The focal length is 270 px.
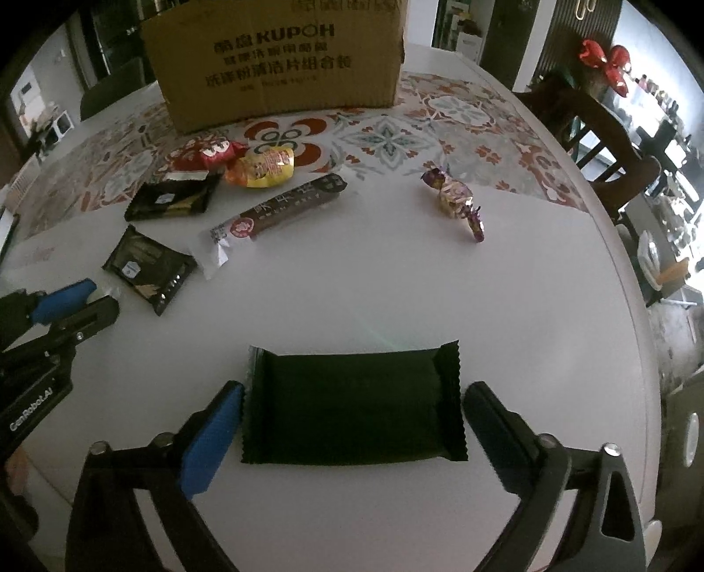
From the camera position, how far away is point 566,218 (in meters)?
0.17

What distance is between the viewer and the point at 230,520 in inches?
3.28

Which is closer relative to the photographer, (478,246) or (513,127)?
(478,246)

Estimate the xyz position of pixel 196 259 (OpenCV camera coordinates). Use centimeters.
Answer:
(-8.9, -2.4, 13.1)

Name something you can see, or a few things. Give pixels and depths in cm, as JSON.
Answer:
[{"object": "dark green pack", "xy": [354, 407], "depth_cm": 10.1}, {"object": "bench", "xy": [528, 286], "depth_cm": 13.8}]

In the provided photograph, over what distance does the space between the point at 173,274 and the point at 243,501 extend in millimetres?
121

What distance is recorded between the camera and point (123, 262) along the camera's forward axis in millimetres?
127

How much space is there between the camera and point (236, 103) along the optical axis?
186 millimetres

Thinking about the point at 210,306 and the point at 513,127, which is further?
the point at 513,127

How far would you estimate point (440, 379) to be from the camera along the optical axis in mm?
105

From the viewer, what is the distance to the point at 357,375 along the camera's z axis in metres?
0.11

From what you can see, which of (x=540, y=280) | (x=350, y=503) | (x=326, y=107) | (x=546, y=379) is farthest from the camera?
(x=326, y=107)

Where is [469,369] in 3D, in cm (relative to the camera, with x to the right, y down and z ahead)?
(5.4, 3.1, 11.8)

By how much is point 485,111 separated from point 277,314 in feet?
1.07

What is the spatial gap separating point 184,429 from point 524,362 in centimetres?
15.1

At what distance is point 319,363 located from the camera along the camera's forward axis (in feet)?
0.36

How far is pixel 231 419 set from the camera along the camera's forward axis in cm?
9.0

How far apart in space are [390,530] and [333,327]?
99 millimetres
